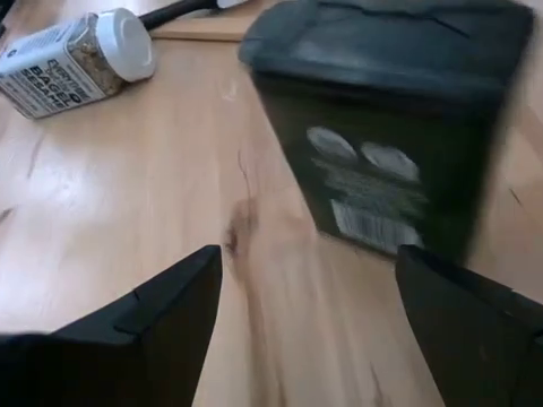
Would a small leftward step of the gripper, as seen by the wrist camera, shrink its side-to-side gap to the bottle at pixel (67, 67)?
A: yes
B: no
A: yes
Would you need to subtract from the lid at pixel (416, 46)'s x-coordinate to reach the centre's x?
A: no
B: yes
B: yes
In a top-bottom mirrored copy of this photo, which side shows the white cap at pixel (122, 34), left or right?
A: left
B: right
A: left
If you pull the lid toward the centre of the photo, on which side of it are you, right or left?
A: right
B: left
B: left
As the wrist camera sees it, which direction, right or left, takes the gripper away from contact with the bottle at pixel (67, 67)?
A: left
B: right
B: right
